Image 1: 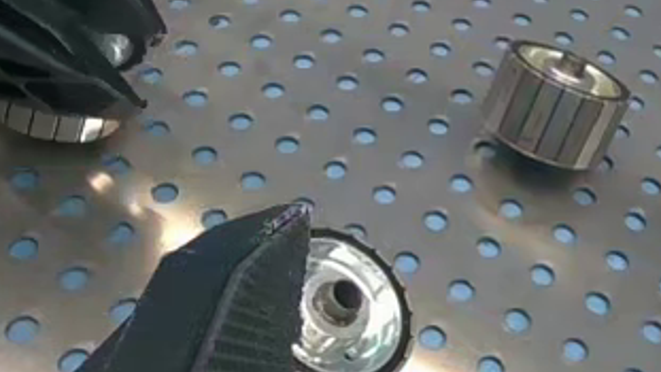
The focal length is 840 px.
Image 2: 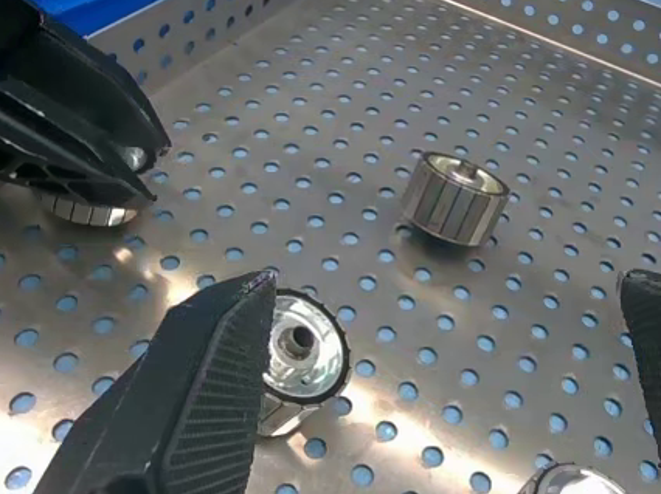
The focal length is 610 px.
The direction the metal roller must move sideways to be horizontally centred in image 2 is left.
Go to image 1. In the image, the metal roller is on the right.
